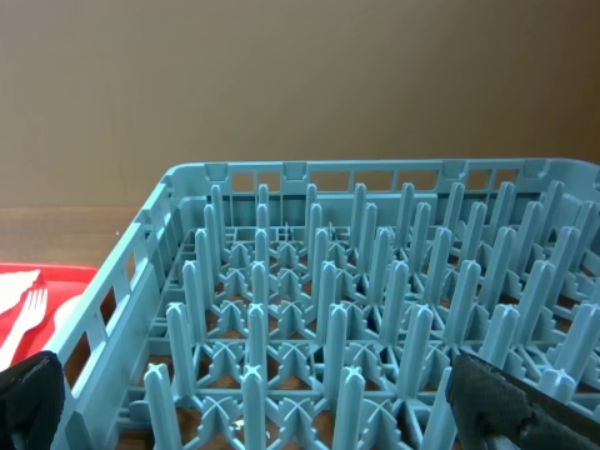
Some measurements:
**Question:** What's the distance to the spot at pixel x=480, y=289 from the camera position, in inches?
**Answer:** approx. 16.4 inches

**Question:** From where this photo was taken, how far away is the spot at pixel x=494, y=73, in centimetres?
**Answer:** approx. 57.0 centimetres

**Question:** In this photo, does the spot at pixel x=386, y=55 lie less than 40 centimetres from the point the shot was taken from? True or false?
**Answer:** false

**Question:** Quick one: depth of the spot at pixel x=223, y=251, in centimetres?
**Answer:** approx. 46.2 centimetres

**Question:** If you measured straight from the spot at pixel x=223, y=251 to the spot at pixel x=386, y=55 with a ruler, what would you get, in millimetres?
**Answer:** approx. 337 millimetres

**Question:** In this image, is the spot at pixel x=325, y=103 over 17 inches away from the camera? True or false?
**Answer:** true

